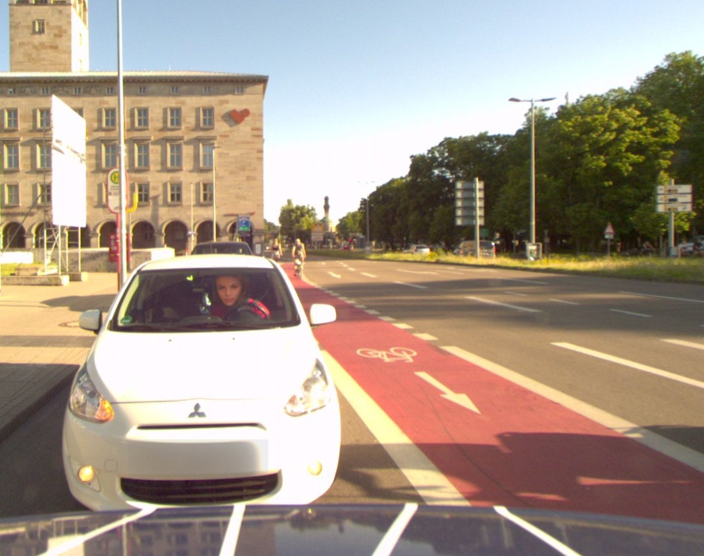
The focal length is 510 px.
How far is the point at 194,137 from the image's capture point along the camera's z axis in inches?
2068

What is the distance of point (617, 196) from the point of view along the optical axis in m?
57.3

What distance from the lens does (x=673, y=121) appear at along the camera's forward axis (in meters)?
57.5

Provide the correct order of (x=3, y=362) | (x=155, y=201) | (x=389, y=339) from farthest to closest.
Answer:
(x=155, y=201), (x=389, y=339), (x=3, y=362)

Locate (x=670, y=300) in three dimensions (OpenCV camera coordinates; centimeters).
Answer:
(723, 48, 1412)

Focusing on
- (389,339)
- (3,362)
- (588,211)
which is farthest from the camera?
(588,211)

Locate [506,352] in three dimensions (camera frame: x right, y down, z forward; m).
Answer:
(2.06, 1.04, 8.06)

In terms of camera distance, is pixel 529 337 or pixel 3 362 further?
pixel 529 337

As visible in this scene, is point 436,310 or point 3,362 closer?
point 3,362

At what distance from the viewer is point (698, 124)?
6644 cm

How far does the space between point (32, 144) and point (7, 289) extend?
4258cm

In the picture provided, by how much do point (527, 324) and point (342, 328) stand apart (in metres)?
3.44

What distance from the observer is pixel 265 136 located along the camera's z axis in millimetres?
54419

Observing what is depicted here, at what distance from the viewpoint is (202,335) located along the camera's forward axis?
387 cm

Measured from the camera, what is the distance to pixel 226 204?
5390 centimetres

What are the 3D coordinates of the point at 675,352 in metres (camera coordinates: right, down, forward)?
(4.27, 0.99, 8.29)

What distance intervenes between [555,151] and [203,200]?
37325 millimetres

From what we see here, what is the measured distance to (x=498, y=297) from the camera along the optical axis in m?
15.2

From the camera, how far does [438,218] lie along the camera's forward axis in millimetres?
77992

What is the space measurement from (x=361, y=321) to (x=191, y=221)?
4636 centimetres

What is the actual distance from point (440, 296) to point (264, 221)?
4214 cm

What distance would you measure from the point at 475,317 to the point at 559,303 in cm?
338

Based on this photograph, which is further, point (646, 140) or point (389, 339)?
point (646, 140)
